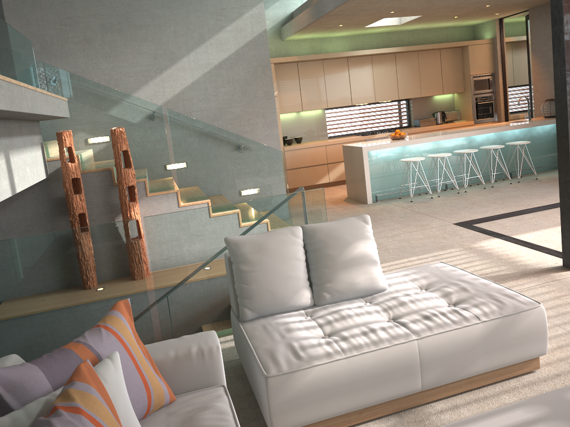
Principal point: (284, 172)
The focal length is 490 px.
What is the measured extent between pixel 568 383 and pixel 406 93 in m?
8.13

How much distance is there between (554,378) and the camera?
2650 mm

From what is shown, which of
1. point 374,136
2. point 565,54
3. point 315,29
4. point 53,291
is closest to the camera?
point 53,291

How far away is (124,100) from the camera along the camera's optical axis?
5287mm

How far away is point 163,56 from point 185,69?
0.32 metres

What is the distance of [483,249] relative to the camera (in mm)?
4890

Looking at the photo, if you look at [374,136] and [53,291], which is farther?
[374,136]

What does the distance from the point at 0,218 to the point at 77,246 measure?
2263 mm

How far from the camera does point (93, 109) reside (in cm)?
521

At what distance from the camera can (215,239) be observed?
354 centimetres

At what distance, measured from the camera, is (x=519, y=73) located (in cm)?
1087

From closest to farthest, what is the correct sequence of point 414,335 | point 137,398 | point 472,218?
1. point 137,398
2. point 414,335
3. point 472,218

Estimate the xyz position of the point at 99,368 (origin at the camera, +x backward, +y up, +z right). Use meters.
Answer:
(-1.77, -0.71, -0.66)

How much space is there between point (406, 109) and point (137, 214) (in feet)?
23.8

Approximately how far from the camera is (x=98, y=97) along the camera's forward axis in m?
5.22

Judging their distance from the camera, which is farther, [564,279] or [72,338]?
[564,279]

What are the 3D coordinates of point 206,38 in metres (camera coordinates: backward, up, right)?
(-6.76, 1.84, -1.07)

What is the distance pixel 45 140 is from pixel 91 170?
556 millimetres

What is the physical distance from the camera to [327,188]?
31.2ft

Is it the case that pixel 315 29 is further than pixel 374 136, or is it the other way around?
pixel 374 136

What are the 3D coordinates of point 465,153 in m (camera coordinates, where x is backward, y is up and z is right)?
(-7.75, 0.29, 2.84)

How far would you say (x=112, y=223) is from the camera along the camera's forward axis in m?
3.33

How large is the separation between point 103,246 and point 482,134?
6836 mm
